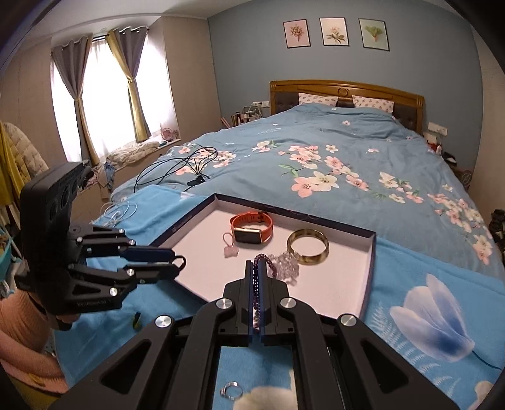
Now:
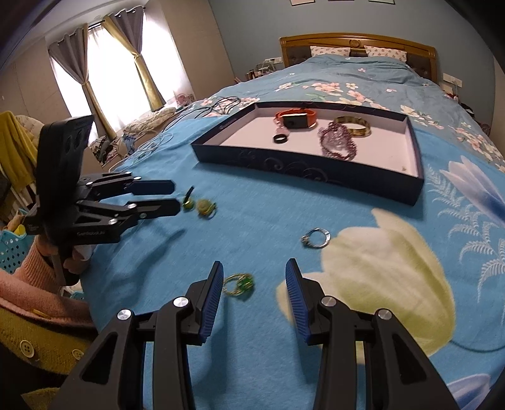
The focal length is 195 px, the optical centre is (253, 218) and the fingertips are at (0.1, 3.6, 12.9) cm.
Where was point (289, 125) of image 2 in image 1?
[241, 238]
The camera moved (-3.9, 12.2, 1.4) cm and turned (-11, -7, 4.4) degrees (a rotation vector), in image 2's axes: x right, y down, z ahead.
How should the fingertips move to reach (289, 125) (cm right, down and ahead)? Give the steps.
In image 1: (241, 238)
Lens distortion: too large to triangulate
Depth by eye ≈ 27.8 cm
Right of the camera ≈ 5.7 cm
Down from the camera ≈ -14.8 cm
Offset = (right, down, depth) - fingertips = (5.7, -14.8, 27.8) - (0.1, 3.6, 12.9) = (5.6, -18.4, 14.9) cm
Would the fingertips close on that exact spot? no
